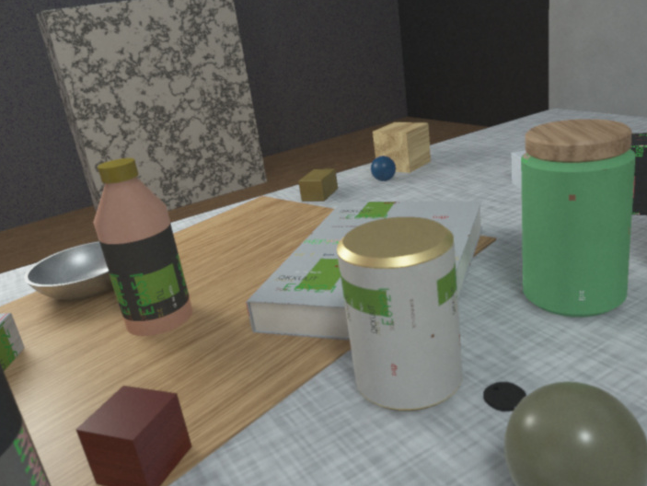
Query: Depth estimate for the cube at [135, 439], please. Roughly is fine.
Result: 13 in
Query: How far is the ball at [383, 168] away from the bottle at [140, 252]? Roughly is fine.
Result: 17 in
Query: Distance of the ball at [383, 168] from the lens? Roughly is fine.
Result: 32 in
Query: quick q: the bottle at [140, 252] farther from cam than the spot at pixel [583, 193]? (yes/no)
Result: yes
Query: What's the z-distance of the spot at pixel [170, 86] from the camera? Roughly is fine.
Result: 111 in
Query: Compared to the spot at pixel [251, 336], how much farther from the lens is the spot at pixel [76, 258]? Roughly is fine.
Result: 7 in
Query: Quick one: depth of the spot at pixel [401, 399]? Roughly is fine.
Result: 15 in
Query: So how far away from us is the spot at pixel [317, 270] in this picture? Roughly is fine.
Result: 21 in
